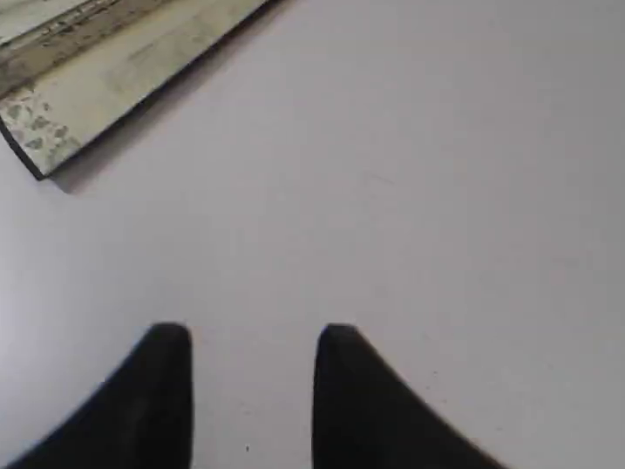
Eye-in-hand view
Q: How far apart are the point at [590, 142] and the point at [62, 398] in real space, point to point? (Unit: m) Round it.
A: 0.25
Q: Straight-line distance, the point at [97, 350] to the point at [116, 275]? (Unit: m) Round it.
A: 0.03
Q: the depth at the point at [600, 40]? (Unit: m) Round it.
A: 0.37
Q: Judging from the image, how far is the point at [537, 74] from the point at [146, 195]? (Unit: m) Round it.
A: 0.18
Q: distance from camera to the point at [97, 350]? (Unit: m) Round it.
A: 0.33
